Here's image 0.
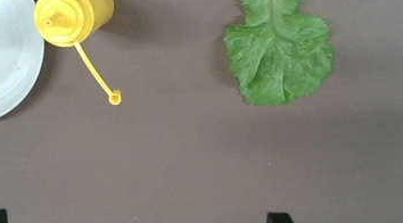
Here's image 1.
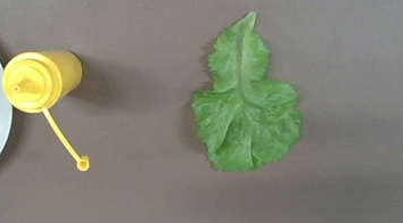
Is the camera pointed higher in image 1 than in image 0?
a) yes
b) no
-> a
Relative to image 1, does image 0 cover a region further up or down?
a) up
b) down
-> b
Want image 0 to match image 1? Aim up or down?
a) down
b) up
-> b
